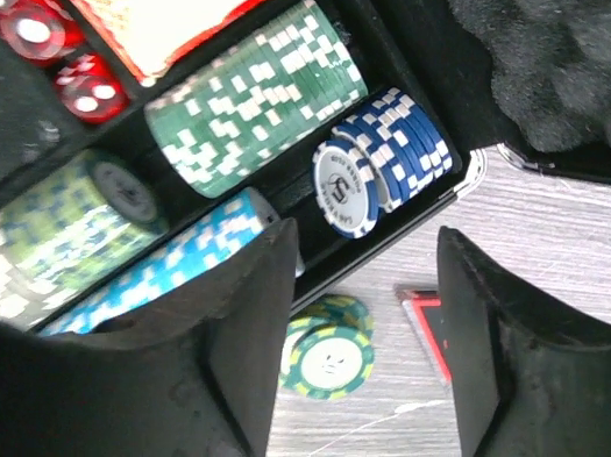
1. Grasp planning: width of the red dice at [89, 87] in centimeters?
1.8
